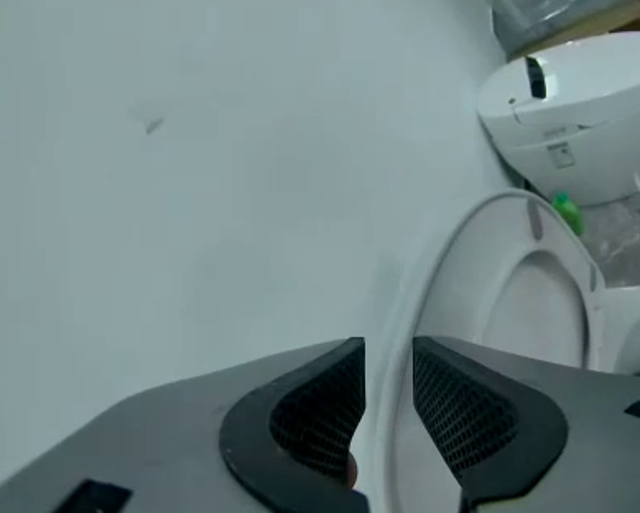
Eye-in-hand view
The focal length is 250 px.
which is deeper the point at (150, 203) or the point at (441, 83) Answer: The point at (441, 83).
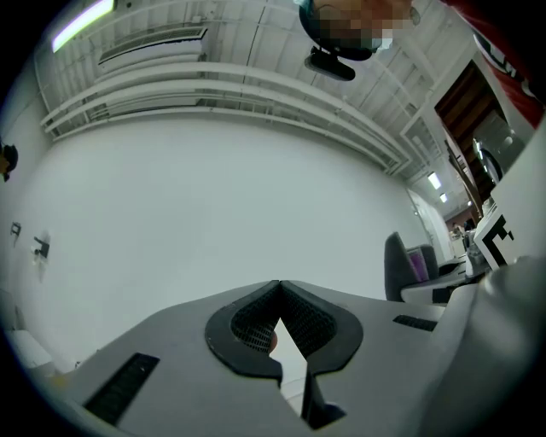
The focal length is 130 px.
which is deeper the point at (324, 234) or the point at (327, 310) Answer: The point at (324, 234).
